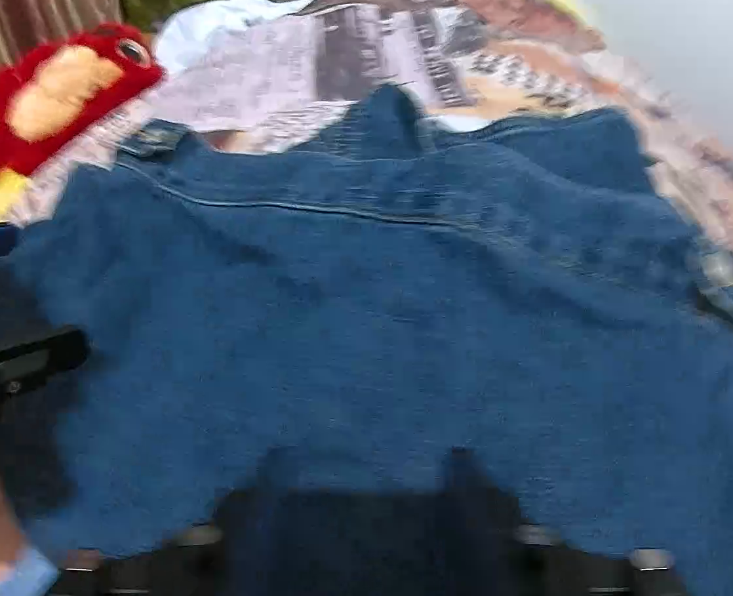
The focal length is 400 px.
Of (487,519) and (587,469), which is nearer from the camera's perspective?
(487,519)

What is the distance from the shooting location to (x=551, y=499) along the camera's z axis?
0.106 meters

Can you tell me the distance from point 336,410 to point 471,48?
16.02 inches

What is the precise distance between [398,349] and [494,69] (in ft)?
1.111

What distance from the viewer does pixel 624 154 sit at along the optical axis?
160mm

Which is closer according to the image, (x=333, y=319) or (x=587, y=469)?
(x=587, y=469)

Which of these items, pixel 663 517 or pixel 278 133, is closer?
pixel 663 517

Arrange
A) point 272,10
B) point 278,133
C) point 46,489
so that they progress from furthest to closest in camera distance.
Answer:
point 272,10
point 278,133
point 46,489

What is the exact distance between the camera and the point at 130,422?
13.8 centimetres

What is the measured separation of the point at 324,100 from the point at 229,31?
0.225m

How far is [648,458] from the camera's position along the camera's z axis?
0.109m

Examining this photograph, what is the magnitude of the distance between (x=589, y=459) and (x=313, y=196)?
15.4 cm

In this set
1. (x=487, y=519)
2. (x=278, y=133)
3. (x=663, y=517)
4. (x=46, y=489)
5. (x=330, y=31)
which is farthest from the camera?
(x=330, y=31)

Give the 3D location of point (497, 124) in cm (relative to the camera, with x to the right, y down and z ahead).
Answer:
(7.1, -9.7, 19.9)

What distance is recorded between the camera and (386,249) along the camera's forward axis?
0.160 m

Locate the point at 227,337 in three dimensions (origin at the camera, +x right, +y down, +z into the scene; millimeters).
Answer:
(-56, 15, 155)

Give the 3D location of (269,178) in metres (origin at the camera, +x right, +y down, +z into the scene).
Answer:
(-0.047, -0.060, 0.191)

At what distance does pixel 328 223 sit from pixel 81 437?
0.143 metres

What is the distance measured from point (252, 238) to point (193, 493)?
0.109 m

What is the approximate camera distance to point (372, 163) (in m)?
0.184

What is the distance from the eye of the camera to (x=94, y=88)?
0.365m

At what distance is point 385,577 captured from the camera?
0.092 m

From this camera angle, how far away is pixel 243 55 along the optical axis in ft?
1.226
